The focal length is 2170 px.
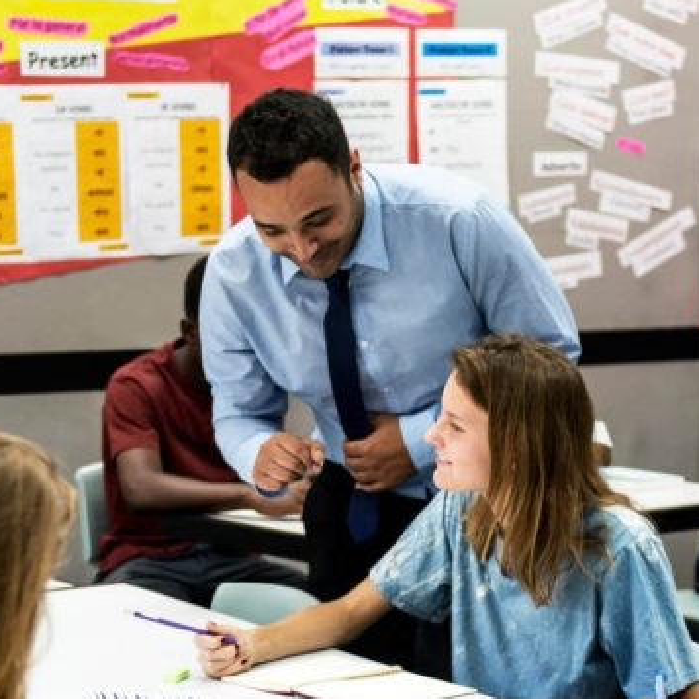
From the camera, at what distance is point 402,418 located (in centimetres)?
385

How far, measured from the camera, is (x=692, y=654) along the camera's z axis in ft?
10.4

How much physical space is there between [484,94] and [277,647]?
2.93m

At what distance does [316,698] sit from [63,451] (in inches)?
95.4

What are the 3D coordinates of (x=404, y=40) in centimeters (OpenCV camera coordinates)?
(15, -82, 583)

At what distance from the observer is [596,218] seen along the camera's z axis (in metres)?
6.21

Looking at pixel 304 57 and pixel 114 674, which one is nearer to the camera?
pixel 114 674

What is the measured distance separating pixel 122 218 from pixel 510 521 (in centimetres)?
253

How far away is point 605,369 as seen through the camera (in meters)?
6.24

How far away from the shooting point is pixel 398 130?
19.2ft

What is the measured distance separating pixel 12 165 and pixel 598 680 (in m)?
2.61

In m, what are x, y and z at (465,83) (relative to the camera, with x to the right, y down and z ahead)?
(0.32, -0.72, 5.95)

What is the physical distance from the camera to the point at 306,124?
354 cm

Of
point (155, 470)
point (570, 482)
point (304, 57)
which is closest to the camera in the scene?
point (570, 482)

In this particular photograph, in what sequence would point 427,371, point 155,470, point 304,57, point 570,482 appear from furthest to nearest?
point 304,57, point 155,470, point 427,371, point 570,482

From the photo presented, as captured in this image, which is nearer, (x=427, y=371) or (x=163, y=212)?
(x=427, y=371)

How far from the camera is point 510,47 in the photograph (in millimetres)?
6015

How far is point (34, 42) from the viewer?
5340 mm

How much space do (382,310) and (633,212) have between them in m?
2.57

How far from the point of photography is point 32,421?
17.6 ft

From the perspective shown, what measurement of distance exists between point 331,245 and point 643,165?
2.72m

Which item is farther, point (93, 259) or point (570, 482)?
point (93, 259)

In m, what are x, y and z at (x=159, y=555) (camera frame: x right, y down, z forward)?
(-0.43, 0.46, 4.87)
